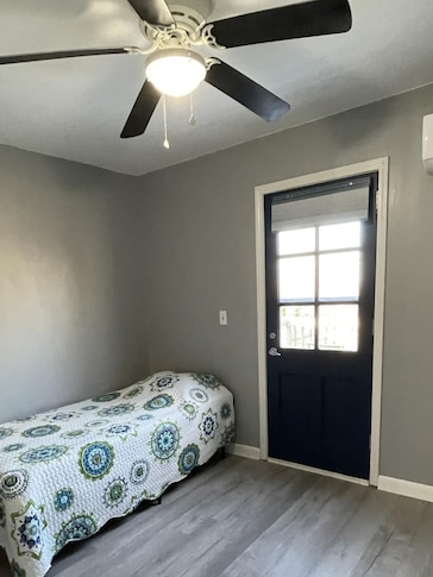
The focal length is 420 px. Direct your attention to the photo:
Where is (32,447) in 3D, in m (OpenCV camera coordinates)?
(-1.00, 0.88, 2.14)

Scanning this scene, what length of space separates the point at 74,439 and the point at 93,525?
48 cm

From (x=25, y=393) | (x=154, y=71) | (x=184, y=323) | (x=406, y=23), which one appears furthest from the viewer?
(x=184, y=323)

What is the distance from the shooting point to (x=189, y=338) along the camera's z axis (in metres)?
3.59

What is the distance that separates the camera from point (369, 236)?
2.69 m

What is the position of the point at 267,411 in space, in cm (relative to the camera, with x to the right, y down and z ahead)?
(40, 98, 312)

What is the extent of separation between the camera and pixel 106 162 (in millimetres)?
3517

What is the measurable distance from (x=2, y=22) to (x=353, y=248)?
206cm

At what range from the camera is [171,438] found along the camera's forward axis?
263 cm

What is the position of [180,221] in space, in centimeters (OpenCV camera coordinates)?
(-30, -49, 362)

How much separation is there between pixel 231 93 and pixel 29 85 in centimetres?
108

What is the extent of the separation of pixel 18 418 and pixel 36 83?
80.1 inches

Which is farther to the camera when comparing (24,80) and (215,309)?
(215,309)

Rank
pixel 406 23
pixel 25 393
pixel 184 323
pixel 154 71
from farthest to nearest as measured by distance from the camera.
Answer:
pixel 184 323
pixel 25 393
pixel 406 23
pixel 154 71

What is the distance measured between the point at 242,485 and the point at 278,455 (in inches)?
19.0

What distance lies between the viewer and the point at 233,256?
330 cm

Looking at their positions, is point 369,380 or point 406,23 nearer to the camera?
point 406,23

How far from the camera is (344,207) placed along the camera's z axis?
2.78m

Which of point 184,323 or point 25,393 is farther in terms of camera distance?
point 184,323

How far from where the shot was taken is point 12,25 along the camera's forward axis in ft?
6.10

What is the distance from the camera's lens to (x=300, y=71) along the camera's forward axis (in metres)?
2.30

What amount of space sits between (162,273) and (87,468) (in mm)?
2001

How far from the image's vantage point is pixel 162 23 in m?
1.46
